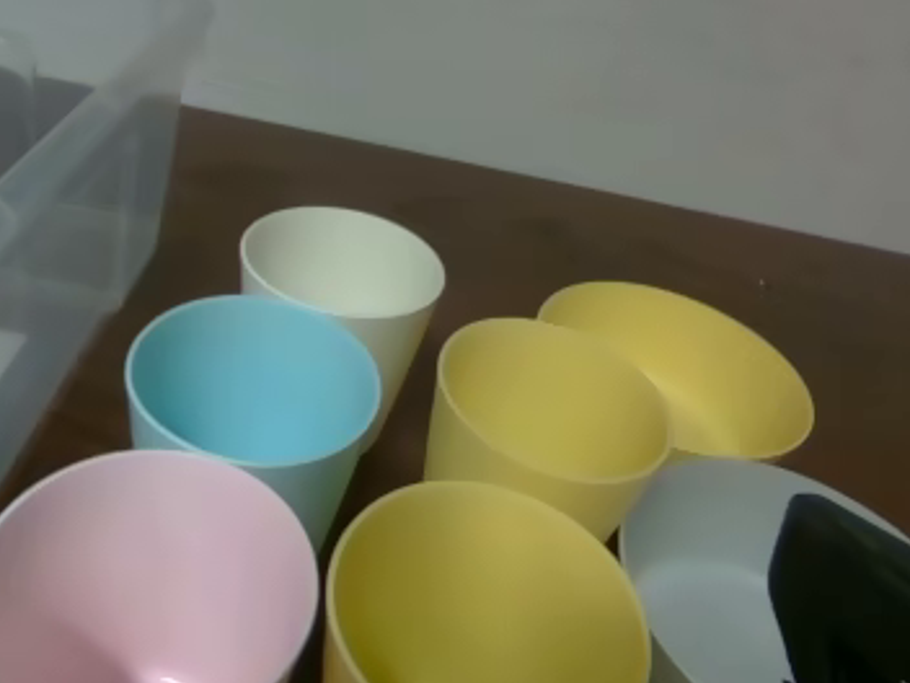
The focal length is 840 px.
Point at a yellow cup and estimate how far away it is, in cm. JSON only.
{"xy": [484, 611], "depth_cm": 24.0}
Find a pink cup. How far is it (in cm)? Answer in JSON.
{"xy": [140, 614], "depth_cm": 23.8}
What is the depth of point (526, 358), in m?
0.306
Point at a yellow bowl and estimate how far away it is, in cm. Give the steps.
Position in the image: (738, 394)
Edges: (603, 282), (784, 453)
Size in the image = sqrt((784 - 603)^2 + (453 - 282)^2) = 249 px
True size: about 10.8 cm
Depth = focal length * true size / size in the image = 840 * 10.8 / 249 = 36.4 cm
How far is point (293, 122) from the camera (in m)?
0.618
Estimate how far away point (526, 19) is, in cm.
56.1
